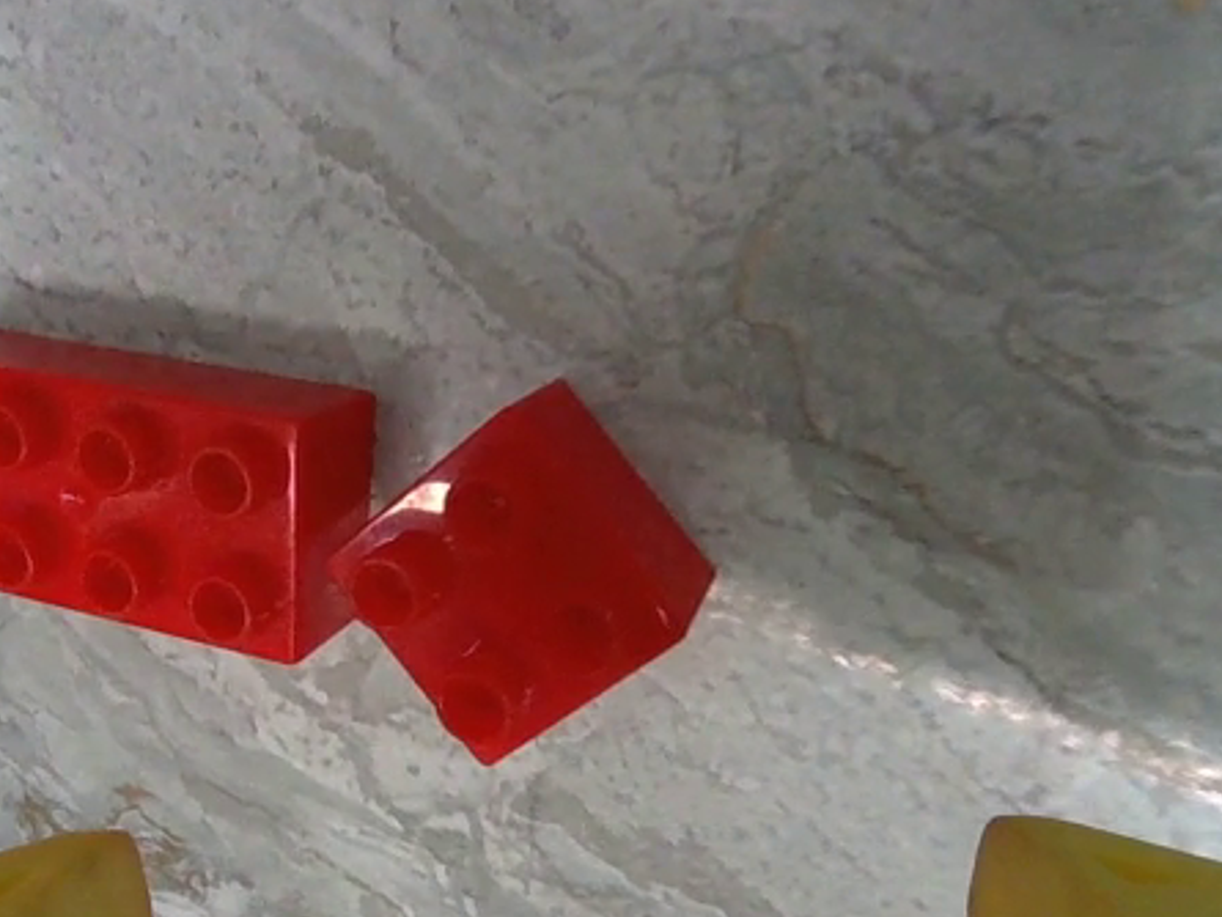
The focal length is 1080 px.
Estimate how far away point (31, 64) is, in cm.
14.4
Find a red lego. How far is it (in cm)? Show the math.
Location: (177, 498)
Edges: (94, 613), (136, 356)
Size in pixels = √((136 − 94)² + (613 − 356)²) = 260 px
Physical size ≈ 3.4 cm
Depth = focal length × physical size / size in pixels = 1080 × 3.4 / 260 = 14.1 cm
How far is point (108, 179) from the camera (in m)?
0.145
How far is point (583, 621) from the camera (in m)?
0.117
